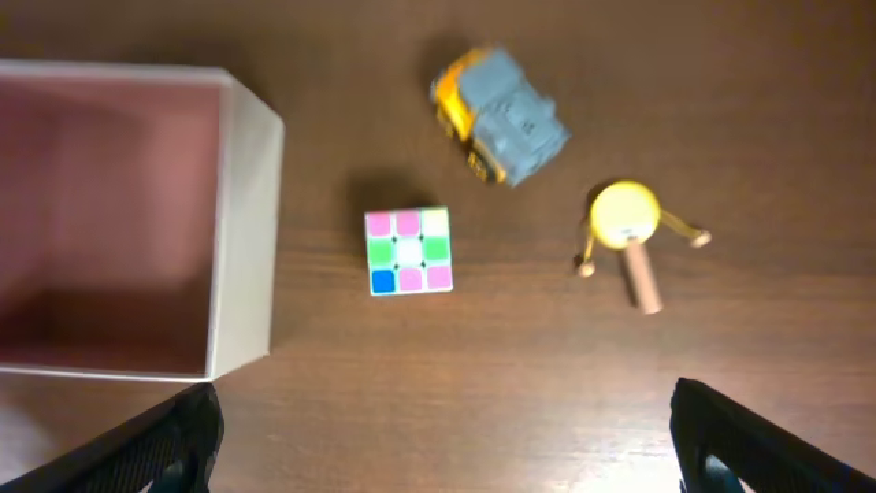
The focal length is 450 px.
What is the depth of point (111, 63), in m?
0.37
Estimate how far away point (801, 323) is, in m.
0.35
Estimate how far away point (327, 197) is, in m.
0.36
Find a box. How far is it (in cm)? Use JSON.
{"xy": [141, 145], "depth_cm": 36.7}
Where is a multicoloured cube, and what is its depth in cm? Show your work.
Pixel: (405, 233)
Endpoints: (405, 209), (412, 294)
Apparent span = sqrt((412 - 405)^2 + (294 - 209)^2) = 85 px
Real span ≈ 5.8 cm
Depth = focal length * real span / apparent span = 450 * 5.8 / 85 = 30.7 cm
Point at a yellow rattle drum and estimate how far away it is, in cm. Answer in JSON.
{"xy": [624, 217], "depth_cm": 34.6}
